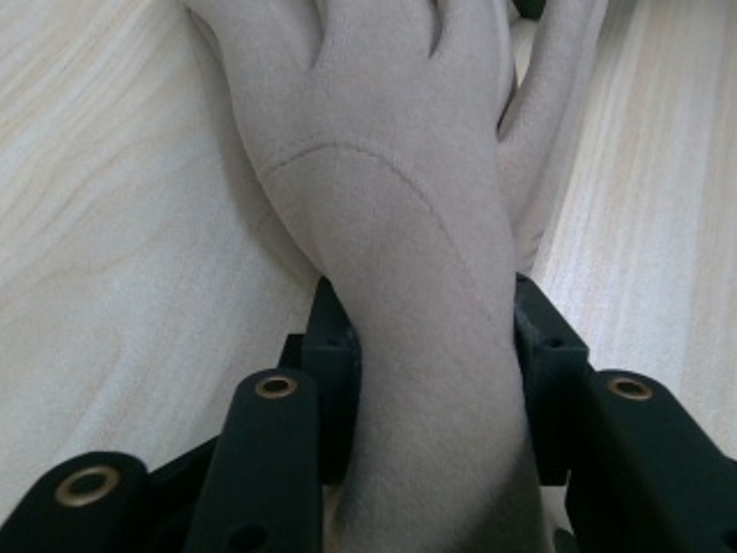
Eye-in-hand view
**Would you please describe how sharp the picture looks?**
The picture looks slightly soft, though the main shapes are still clear.

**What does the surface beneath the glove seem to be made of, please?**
It seems to be made of pale wood, or a material with a wood-grain finish.

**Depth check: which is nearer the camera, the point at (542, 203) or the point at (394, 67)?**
The point at (394, 67).

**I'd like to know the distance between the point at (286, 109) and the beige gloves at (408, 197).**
0.031 m.

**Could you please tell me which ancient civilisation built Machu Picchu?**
The Inca

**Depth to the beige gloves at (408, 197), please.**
0.086 m.

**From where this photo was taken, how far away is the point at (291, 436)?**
0.061 m.

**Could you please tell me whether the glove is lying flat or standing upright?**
The glove is lying flat, with its fingers pointing away from the camera.

